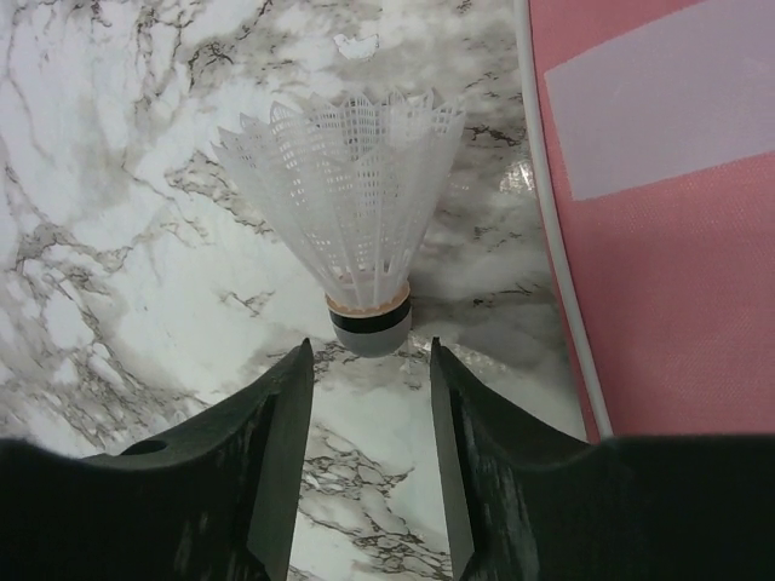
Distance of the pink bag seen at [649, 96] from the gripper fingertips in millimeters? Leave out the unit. 99
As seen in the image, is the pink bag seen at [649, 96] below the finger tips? no
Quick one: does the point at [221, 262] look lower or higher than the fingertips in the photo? higher
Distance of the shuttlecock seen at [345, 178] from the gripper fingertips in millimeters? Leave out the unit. 55
